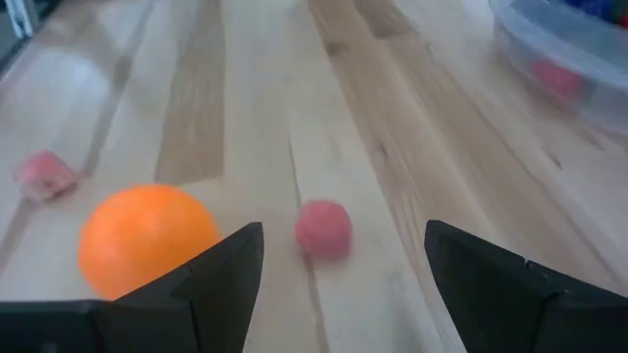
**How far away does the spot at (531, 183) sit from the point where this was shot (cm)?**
15.9 cm

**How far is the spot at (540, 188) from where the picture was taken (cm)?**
15.7 cm

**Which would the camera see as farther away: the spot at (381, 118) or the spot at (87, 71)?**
the spot at (87, 71)

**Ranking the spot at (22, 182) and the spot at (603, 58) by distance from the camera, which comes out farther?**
the spot at (22, 182)

